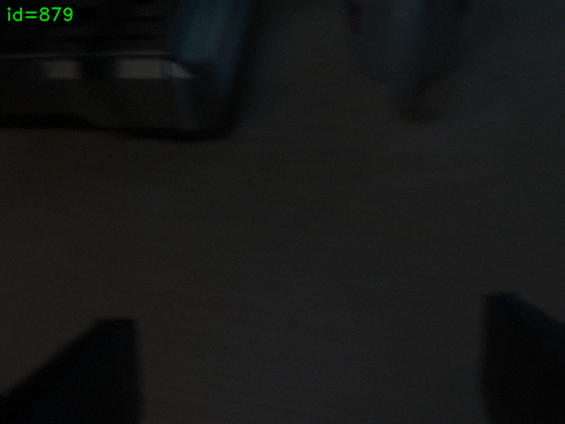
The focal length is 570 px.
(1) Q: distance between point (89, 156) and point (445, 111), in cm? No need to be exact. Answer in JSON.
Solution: {"value_cm": 23}
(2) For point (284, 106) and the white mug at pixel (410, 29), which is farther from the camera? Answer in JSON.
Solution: {"value": "point (284, 106)"}
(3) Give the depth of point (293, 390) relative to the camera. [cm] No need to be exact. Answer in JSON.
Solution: {"value_cm": 28}
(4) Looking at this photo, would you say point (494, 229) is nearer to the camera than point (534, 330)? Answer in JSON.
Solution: {"value": false}
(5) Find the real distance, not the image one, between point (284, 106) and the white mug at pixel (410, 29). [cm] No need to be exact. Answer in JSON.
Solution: {"value_cm": 11}
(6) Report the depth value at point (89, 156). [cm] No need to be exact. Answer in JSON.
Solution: {"value_cm": 38}
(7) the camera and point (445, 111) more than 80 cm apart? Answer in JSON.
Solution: {"value": false}
